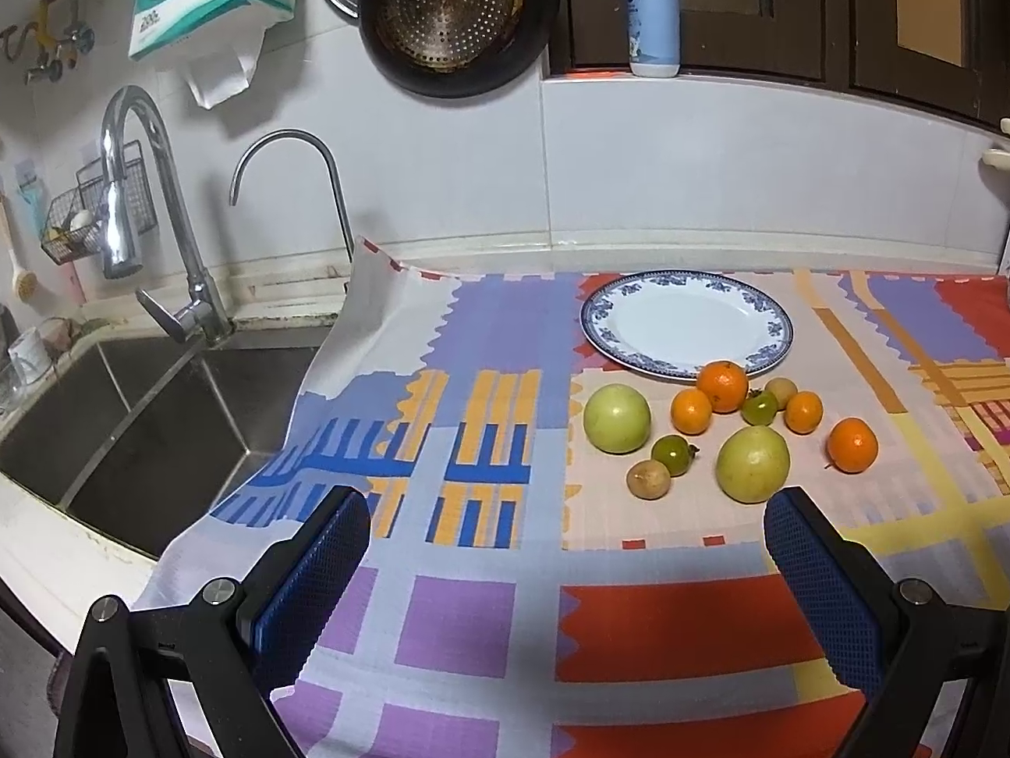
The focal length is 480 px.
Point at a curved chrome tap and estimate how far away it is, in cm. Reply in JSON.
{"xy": [214, 318], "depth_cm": 55.4}
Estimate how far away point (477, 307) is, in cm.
55.1
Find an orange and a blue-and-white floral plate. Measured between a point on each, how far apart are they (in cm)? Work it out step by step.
Orange: pixel (721, 378), depth ≈ 35.8 cm
Blue-and-white floral plate: pixel (665, 325), depth ≈ 49.1 cm
Gap in the image plane ≈ 5.1 cm
Depth gap = 49.1 - 35.8 = 13.3 cm
Distance = √(gap in the image plane² + depth gap²) = √(5.1² + 13.3²) = 14.2 cm
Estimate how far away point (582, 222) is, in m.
0.572
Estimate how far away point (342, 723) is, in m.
0.173
